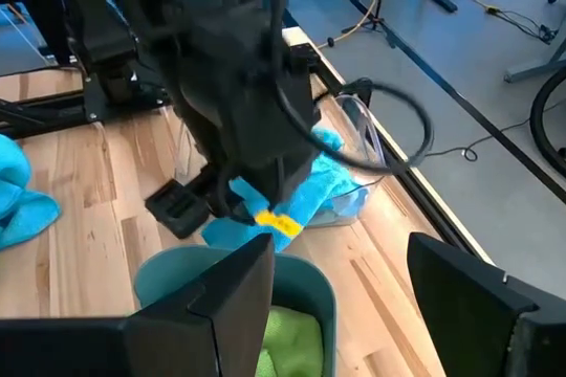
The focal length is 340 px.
Is the teal basket at (301, 287) within reach for the gripper fingertips if they can only go 33 cm in a straight line? Format: JSON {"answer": true}
If the gripper wants to steer clear of the lime green microfiber towel at (291, 354), which way should it move laterally? Format: JSON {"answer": "right"}
Which vertical direction in the frame gets the lime green microfiber towel at (291, 354) over to the teal basket at (301, 287)? Format: JSON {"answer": "up"}
Is 21 cm of forward travel too little to carry the fingertips to the point where they line up with the lime green microfiber towel at (291, 354)? Format: JSON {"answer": false}
